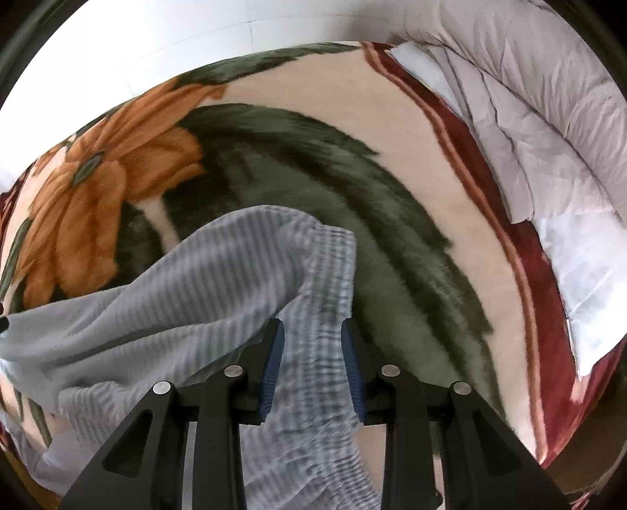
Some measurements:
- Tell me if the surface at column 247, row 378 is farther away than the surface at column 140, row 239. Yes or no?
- No.
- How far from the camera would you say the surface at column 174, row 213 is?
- 18.4 centimeters.
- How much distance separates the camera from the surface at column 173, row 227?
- 17.9 centimeters.
